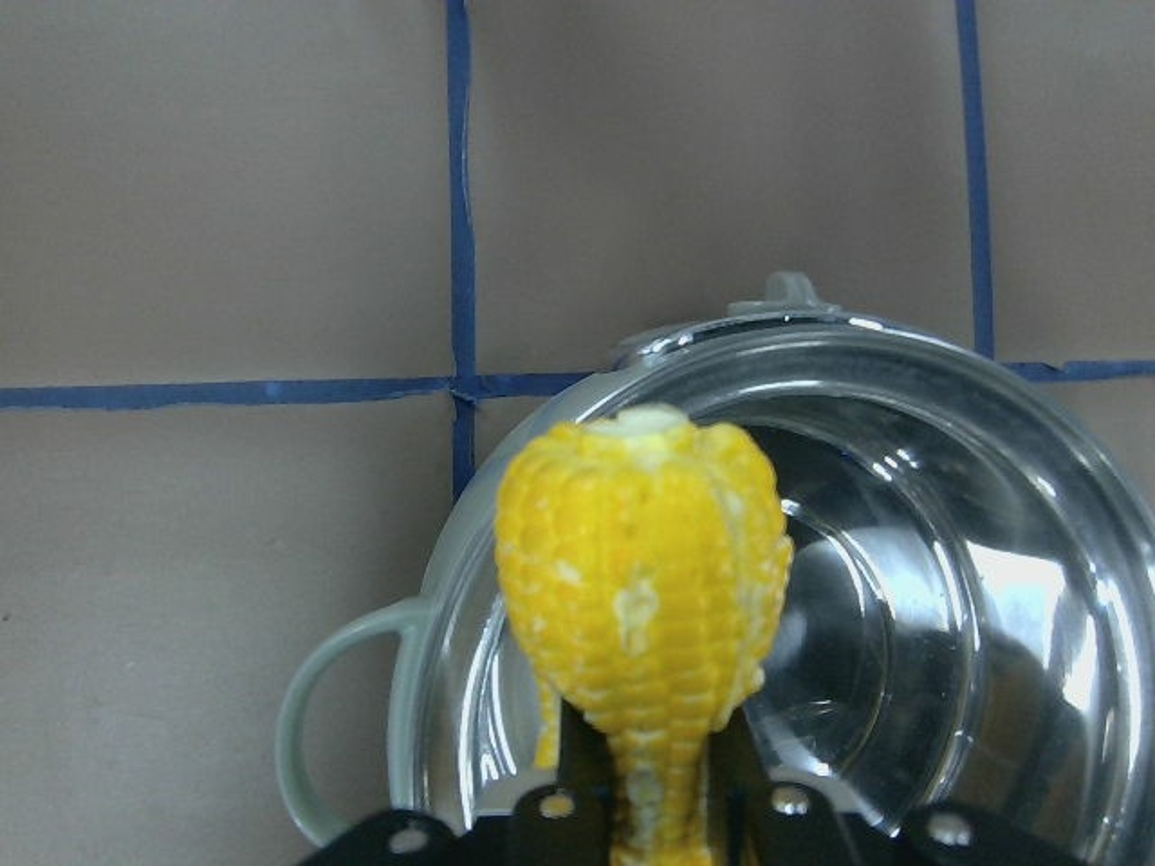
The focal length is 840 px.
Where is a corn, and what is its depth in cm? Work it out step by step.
Pixel: (643, 545)
Opposite edges: (532, 665), (779, 612)
Span in the image = sqrt((779 - 532)**2 + (665 - 612)**2) = 253 px
Physical span ~ 4.3 cm
Distance = focal length * physical span / span in the image = 840 * 4.3 / 253 = 14.3 cm
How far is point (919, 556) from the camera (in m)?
0.32
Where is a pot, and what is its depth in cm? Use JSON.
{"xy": [964, 650], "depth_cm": 31.5}
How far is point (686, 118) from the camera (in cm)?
37.2
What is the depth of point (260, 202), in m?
0.35
